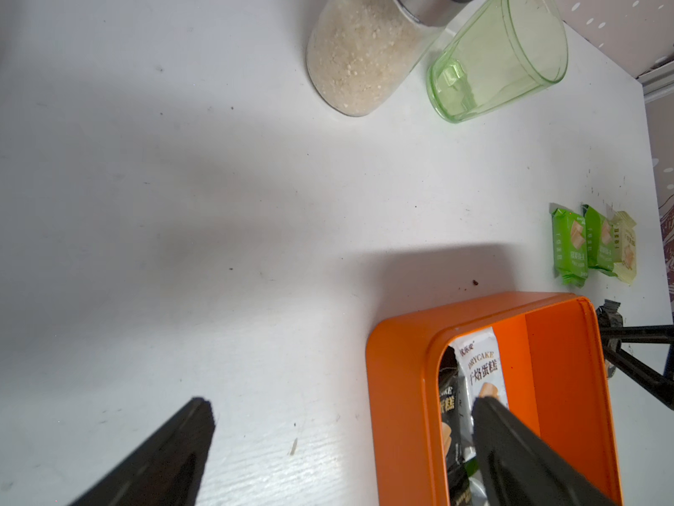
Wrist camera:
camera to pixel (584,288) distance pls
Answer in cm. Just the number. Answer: 33.8
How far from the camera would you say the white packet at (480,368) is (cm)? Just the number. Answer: 18.9
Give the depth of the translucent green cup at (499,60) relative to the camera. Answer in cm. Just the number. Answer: 18.3
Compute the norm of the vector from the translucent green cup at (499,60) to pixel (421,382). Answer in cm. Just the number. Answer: 19.6
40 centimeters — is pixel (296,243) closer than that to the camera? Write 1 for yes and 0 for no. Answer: 1
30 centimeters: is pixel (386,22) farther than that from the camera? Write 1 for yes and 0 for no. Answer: 0
